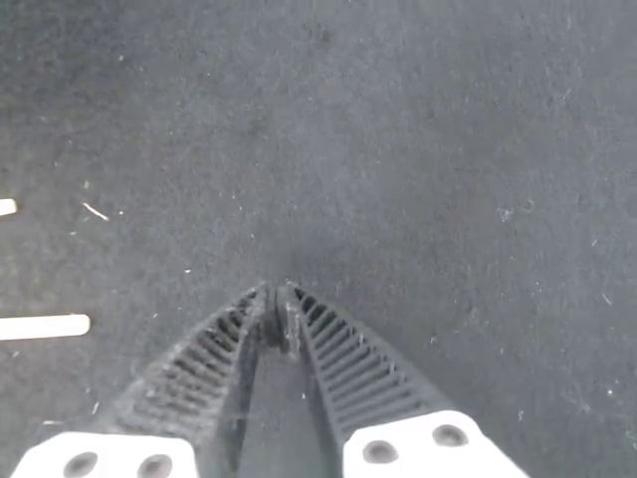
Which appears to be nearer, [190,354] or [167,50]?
[190,354]

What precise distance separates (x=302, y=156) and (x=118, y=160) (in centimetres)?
5.7

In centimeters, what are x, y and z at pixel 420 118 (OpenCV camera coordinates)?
(3.7, -3.9, 15.6)

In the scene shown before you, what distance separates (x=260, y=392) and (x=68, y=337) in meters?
0.059

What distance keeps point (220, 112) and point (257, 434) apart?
10.2 cm

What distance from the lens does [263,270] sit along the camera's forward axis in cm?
14.2

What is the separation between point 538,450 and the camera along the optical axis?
0.481ft

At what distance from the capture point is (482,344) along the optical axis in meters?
0.148

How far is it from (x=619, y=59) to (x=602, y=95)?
0.017 metres

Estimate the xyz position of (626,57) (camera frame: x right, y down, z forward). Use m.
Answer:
(0.118, -0.066, 0.170)

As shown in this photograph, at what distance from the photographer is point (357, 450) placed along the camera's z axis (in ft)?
0.244

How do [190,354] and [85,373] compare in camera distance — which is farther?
[85,373]

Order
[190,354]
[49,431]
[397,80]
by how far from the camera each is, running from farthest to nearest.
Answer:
[397,80] > [49,431] > [190,354]

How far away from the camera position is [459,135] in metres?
0.157

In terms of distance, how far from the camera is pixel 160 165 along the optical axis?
0.467 feet

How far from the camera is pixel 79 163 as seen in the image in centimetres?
13.9

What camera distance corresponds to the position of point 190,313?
5.43 inches

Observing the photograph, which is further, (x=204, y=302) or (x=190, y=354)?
(x=204, y=302)

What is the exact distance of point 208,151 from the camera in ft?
0.475

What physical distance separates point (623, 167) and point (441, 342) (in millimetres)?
93

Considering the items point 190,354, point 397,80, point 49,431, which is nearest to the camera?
point 190,354

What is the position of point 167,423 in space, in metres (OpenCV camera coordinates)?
(-0.026, 0.034, 0.081)
